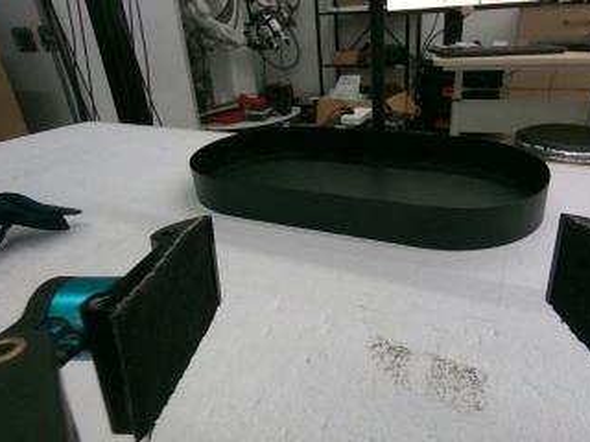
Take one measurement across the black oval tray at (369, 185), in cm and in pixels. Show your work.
Actual size ≈ 28.0 cm
Opposite edges: (189, 168), (544, 202)
Apparent size = √((544 - 189)² + (202 - 168)²) = 357 px
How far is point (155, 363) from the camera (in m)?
0.071
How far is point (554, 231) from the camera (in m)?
0.267
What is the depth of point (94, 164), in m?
0.450
